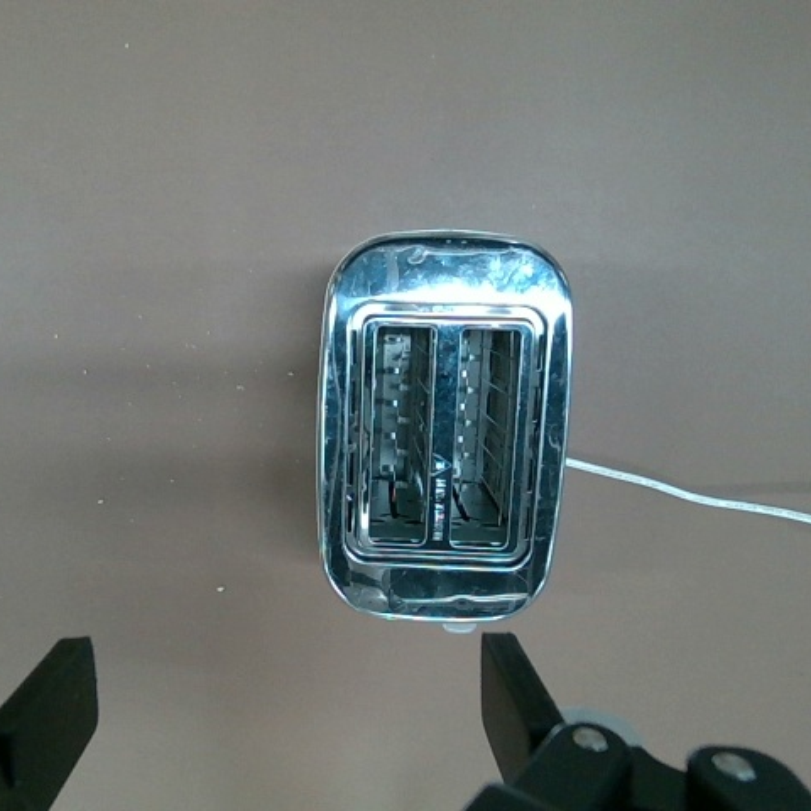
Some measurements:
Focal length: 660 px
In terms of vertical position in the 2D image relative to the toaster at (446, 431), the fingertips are further down.
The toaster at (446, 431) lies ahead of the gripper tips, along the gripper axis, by 25 centimetres.
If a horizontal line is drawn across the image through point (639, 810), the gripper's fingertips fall above it.
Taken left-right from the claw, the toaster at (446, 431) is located 9 centimetres right.
